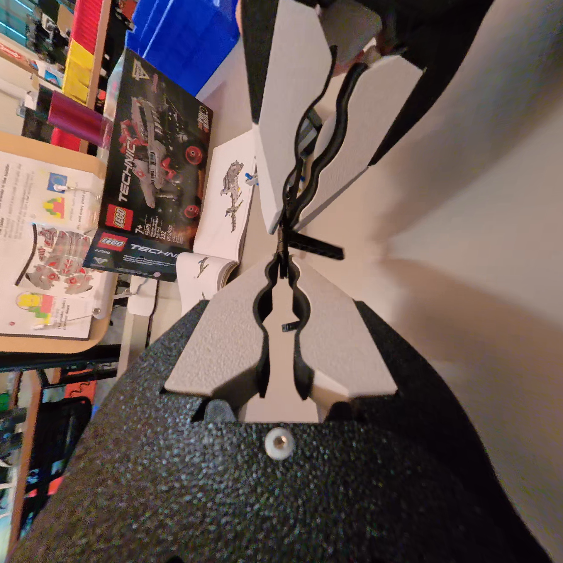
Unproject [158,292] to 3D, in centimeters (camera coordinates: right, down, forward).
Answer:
(-26.1, 2.3, 49.9)

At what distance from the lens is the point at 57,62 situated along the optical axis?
166.3 cm

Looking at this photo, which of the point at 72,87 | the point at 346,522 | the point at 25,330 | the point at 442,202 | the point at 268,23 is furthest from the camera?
the point at 72,87

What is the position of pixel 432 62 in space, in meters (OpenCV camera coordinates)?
(0.063, -0.090, 0.098)

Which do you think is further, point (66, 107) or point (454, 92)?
point (66, 107)

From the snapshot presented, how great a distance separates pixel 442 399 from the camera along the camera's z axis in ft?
0.204

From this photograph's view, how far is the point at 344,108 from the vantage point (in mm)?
107

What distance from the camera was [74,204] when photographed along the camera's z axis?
1.314ft

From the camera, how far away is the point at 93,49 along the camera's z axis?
146.0cm

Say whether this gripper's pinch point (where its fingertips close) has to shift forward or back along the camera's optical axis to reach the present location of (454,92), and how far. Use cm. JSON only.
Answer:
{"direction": "forward", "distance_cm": 2.8}

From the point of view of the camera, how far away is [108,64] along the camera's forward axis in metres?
1.512

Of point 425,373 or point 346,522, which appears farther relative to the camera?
point 425,373

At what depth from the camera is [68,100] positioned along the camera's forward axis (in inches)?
17.15

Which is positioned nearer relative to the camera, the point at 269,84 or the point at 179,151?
the point at 269,84

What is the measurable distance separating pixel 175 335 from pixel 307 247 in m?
0.104

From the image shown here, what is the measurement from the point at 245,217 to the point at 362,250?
17.9 centimetres

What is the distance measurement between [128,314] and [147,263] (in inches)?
11.26

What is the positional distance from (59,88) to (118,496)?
100.56 inches

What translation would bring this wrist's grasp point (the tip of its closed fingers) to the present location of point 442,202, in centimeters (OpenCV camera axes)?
(12.0, -4.5, 2.5)

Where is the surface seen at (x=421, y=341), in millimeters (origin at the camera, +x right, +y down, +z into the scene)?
(104, 45, 175)

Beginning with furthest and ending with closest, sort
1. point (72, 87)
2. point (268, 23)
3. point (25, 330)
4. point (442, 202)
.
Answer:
point (72, 87)
point (25, 330)
point (442, 202)
point (268, 23)

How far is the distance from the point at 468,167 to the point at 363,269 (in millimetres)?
103

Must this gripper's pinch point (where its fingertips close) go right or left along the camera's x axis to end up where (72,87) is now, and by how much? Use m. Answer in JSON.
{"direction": "left", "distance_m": 1.229}

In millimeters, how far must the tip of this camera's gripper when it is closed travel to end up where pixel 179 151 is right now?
353

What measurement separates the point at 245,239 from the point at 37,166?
1.233ft

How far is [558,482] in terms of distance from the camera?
12.5cm

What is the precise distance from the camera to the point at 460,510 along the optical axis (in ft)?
0.136
